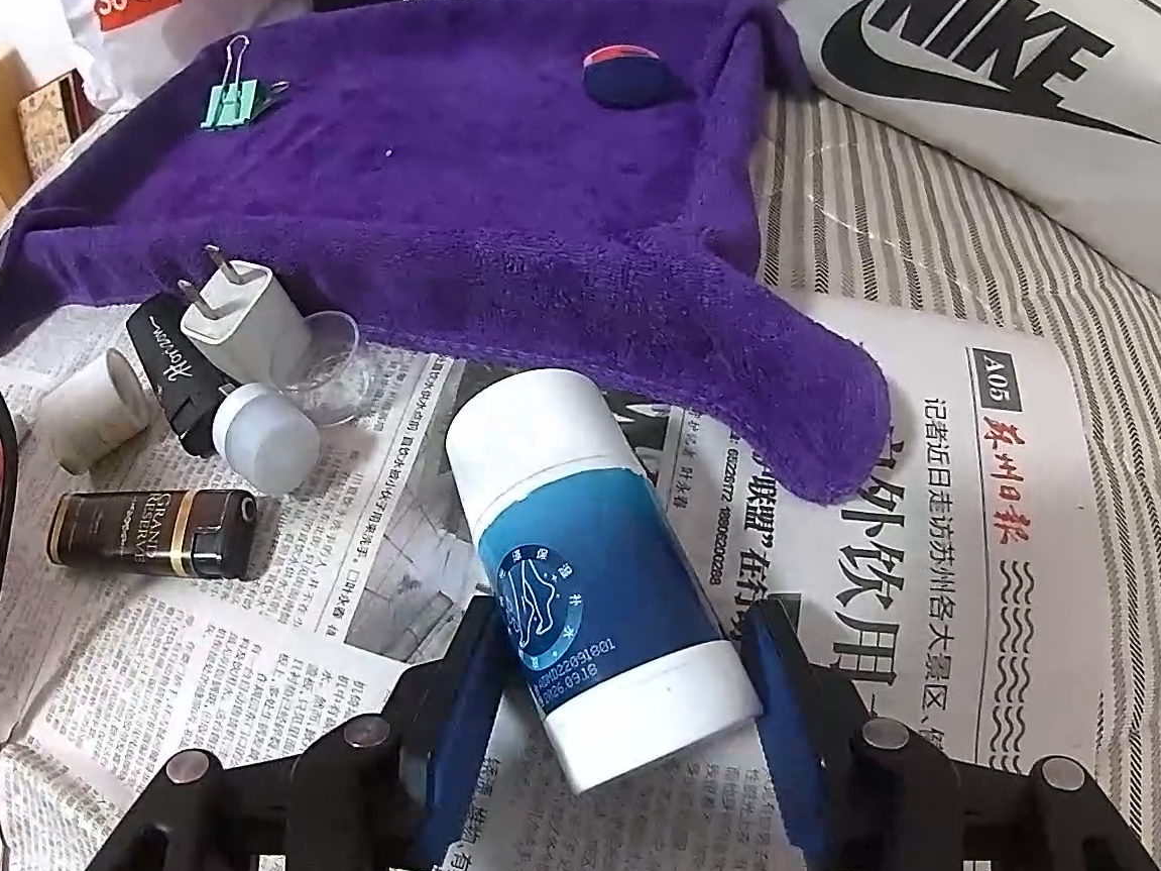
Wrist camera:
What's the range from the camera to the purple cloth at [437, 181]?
I'd say 204 millimeters.
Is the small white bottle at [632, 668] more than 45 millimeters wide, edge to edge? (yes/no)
No
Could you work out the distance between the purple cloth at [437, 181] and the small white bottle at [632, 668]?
Around 189 millimeters, point to point.
